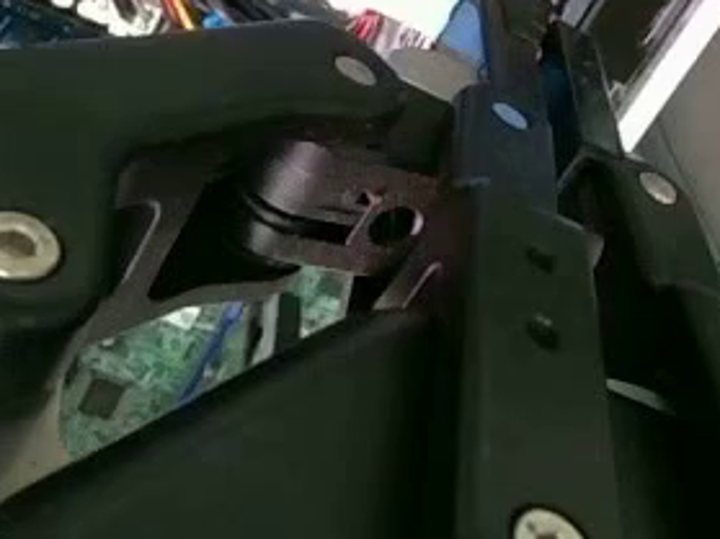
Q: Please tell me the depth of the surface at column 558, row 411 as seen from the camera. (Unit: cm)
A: about 7.9 cm
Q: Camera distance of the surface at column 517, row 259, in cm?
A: about 9.3 cm
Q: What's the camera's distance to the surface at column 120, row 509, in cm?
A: about 6.8 cm
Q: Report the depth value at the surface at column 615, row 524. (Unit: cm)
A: about 7.2 cm
